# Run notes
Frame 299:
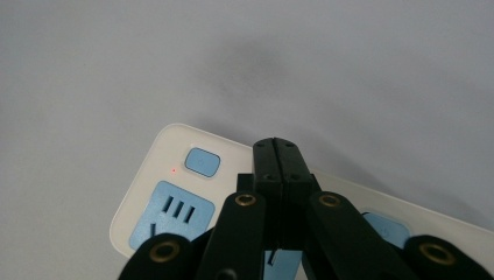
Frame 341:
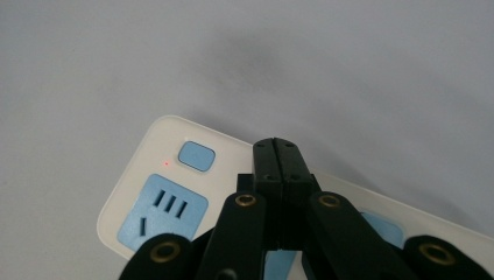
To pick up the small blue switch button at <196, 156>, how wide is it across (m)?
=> 0.012 meters.
